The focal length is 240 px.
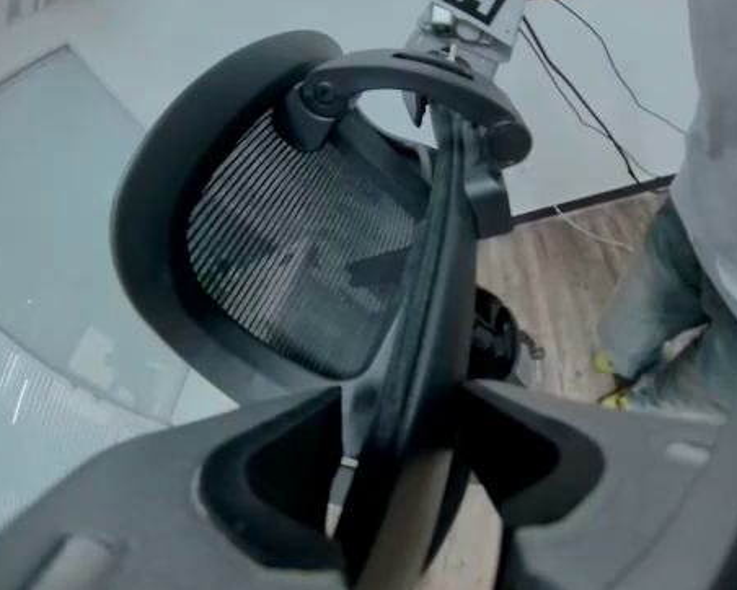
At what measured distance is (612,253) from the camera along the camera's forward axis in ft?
2.574

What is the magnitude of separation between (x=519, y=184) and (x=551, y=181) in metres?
0.164

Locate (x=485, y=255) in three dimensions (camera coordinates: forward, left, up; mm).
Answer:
(1214, -622, 207)

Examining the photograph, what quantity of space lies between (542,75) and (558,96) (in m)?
0.117

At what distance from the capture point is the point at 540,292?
0.945 metres

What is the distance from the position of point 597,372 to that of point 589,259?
0.509m

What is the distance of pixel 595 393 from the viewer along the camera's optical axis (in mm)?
638

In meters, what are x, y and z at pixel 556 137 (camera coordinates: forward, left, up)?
(0.753, -0.807, 0.666)

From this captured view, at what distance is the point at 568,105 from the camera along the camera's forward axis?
633mm

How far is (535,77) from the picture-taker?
594 mm

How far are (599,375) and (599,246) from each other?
1.936 ft

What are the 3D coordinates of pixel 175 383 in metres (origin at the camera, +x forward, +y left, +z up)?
(0.916, 0.837, -0.400)

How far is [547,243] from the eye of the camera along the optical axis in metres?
1.018

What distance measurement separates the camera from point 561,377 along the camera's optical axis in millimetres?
742

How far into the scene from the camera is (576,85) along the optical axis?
0.559 m

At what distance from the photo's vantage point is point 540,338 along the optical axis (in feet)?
2.828

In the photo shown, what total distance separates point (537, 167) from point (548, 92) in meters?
0.347

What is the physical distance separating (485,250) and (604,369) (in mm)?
810
